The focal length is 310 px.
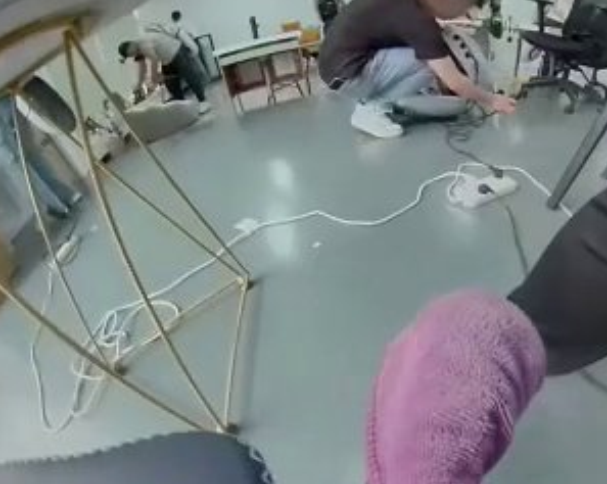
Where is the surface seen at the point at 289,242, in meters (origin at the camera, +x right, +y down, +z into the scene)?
(-0.042, 0.000, 0.968)

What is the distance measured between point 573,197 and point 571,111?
119.2 centimetres

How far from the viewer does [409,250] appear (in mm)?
800

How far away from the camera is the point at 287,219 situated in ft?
3.51

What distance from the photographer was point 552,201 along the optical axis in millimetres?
772

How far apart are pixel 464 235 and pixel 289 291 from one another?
49.7 centimetres

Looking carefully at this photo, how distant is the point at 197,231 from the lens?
117.8 cm

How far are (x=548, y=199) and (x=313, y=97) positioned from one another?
1.90m

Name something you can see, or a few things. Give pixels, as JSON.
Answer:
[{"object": "cloth", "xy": [454, 415]}, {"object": "cable", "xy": [368, 223]}]

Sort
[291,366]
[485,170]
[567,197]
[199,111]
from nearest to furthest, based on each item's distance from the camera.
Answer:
[291,366] < [567,197] < [485,170] < [199,111]

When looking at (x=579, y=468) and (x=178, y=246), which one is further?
(x=178, y=246)

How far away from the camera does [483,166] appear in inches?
41.92

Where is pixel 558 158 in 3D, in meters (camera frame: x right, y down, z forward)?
(1.016, -0.437, 1.050)

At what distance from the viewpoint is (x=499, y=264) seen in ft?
2.22

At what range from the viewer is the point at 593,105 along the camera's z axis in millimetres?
1603

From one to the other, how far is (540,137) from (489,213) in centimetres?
79.7

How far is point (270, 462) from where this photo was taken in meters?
0.48

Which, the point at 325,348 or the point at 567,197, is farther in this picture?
the point at 567,197
